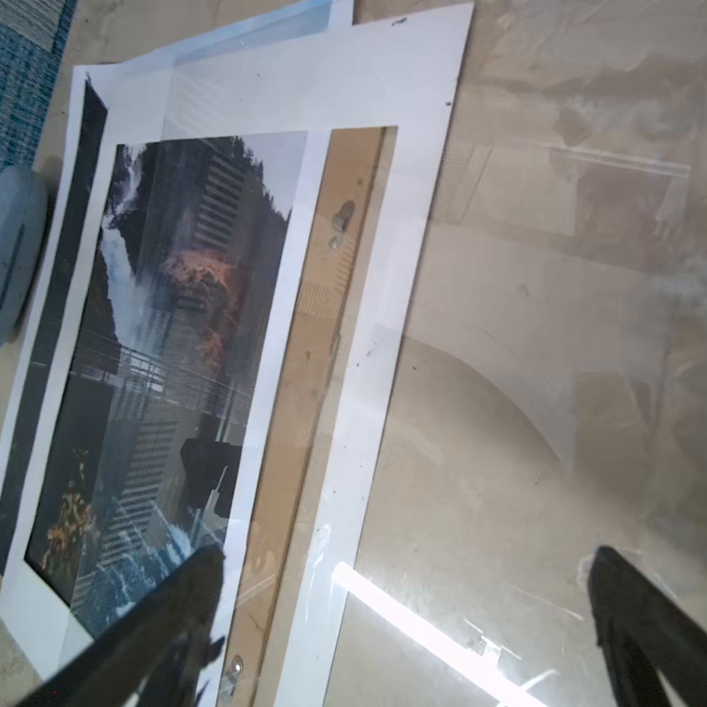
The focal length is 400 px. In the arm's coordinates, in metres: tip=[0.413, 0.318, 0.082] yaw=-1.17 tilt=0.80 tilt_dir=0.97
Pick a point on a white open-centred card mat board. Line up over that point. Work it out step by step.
White open-centred card mat board: at (374, 75)
Where the gripper would land: (480, 522)
Gap right in the image: about -0.043 m
Gap up in the image: about 0.190 m
Image right, in the arm's axes = (cos(yaw), sin(yaw)) = (cos(-1.17), sin(-1.17)) = (0.390, -0.921)
Image up, in the arm's axes = (-sin(yaw), cos(yaw)) = (0.921, 0.390)
Move = gap right * image right + gap up * image up = -0.043 * (0.390, -0.921) + 0.190 * (0.921, 0.390) = (0.158, 0.114) m
New position = tip + move = (0.413, 0.318) + (0.158, 0.114) = (0.571, 0.432) m
Distance to move = sqrt(0.158^2 + 0.114^2) = 0.195 m
Lined up already (within 0.02 m)? 0.195 >= 0.02, so no
